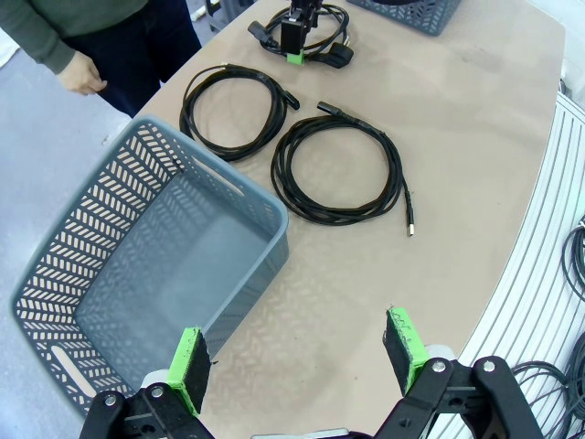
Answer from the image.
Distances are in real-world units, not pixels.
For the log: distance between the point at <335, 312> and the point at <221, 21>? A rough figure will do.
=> Approximately 67 inches.
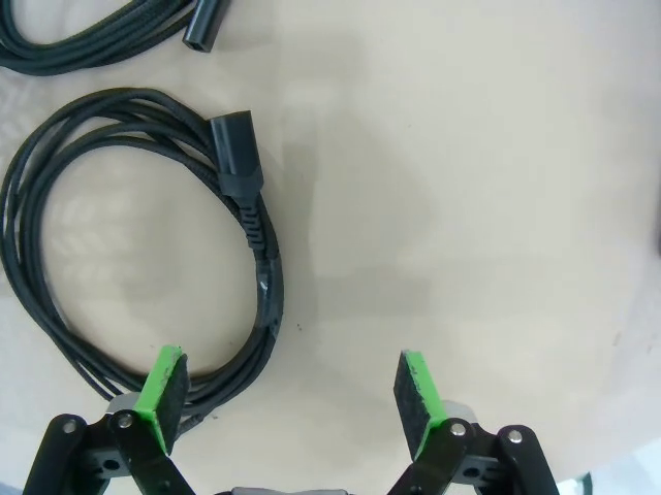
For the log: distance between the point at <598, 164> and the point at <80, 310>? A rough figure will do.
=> Approximately 12 inches.
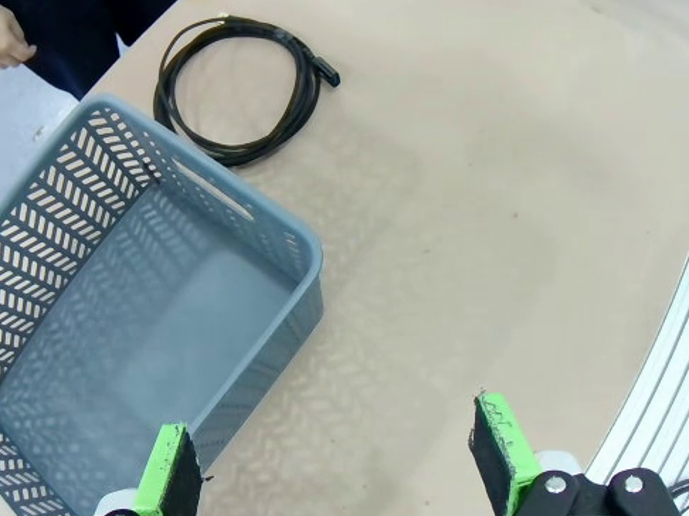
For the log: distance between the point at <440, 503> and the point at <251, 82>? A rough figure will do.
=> Approximately 16 inches.
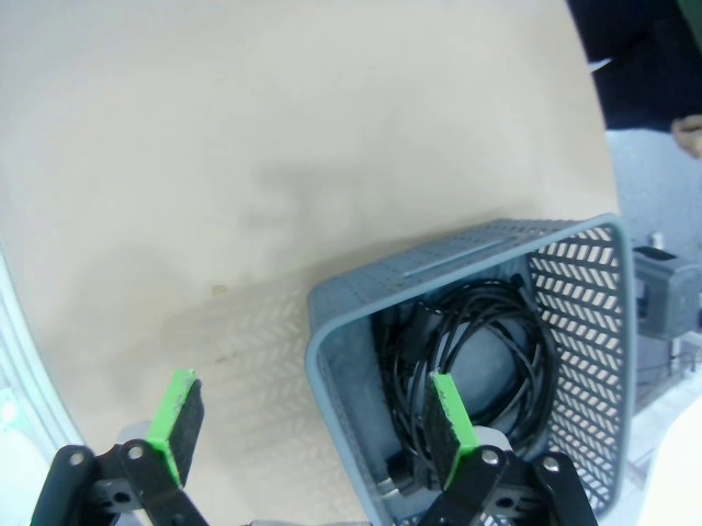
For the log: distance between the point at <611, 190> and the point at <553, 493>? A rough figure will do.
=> Approximately 15 inches.
